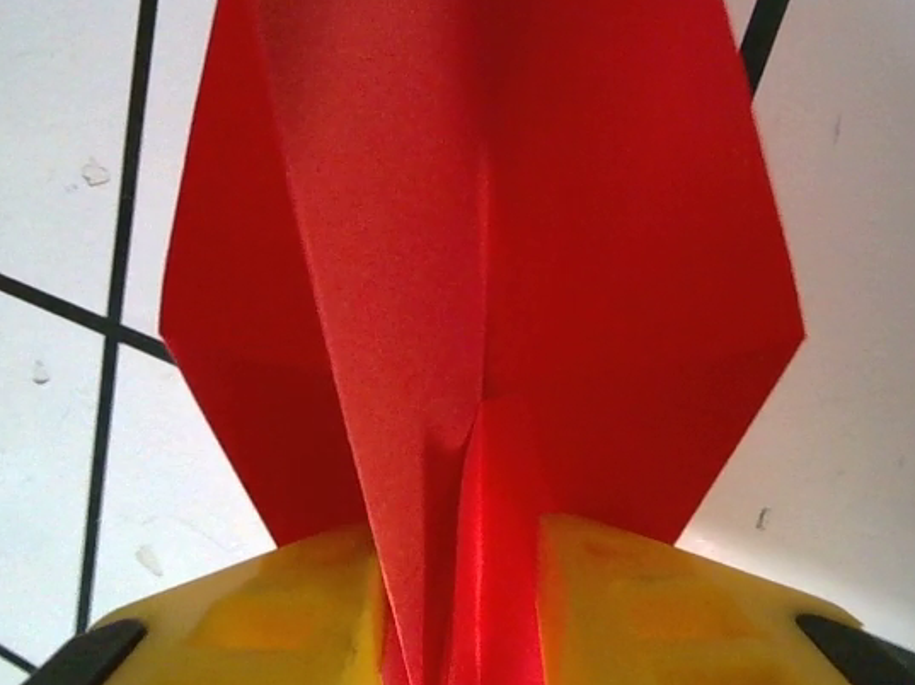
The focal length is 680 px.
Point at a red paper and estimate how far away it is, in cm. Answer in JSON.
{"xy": [477, 247], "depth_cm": 9.1}
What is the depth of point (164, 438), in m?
0.139
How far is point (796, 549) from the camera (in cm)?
10.2
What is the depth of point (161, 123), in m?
0.123
